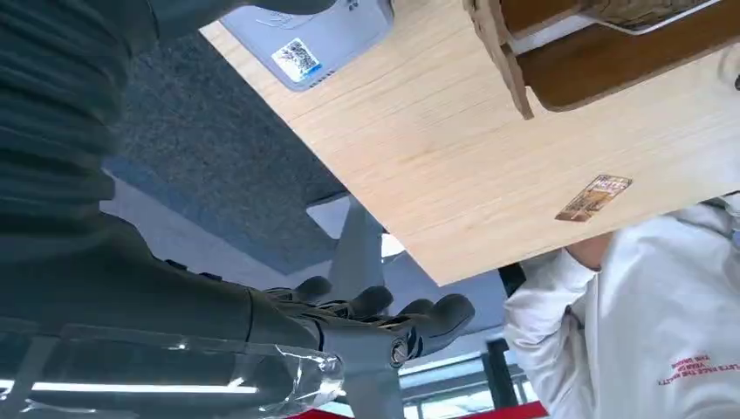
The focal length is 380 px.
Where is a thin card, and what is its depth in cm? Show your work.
Position in the image: (607, 185)
Edges: (566, 220), (618, 177)
Apparent size = √((618 - 566)² + (220 - 177)²) = 67 px
Physical size ≈ 8.2 cm
Depth = focal length × physical size / apparent size = 380 × 8.2 / 67 = 46.5 cm
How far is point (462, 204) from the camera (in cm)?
44.0
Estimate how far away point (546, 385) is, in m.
0.825
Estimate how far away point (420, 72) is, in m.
0.291
